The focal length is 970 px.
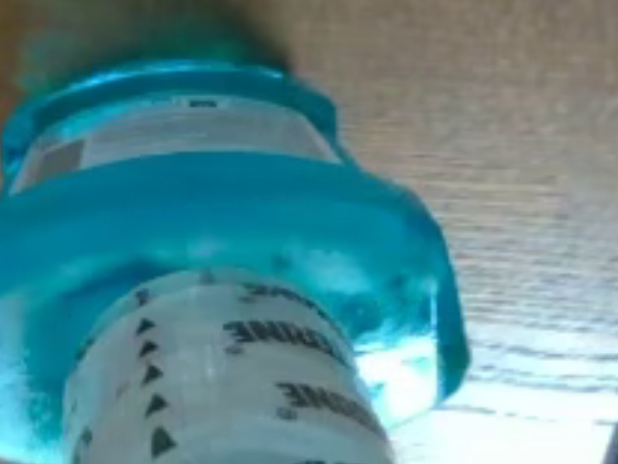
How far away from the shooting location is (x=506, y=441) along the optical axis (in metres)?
0.293

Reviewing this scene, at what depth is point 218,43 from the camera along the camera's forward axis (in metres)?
0.239

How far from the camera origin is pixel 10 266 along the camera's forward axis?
119mm

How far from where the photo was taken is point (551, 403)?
0.955 ft

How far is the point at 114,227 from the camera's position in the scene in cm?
11.8

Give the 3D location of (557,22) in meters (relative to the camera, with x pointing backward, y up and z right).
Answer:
(-0.254, 0.054, 0.063)

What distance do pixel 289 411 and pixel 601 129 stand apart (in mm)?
203

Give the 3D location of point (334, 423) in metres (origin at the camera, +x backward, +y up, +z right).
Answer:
(-0.083, -0.016, 0.002)

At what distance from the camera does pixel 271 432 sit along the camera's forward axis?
0.081 metres

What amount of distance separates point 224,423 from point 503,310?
206 millimetres

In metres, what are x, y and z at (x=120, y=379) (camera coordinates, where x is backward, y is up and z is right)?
(-0.093, -0.014, -0.018)

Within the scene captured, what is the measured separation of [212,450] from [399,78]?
0.600 ft

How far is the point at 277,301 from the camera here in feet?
0.340

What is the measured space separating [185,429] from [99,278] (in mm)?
39

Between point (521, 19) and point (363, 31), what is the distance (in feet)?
0.134

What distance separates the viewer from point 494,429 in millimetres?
291

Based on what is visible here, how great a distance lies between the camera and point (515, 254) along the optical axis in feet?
0.897

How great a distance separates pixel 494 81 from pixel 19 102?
12.3 centimetres
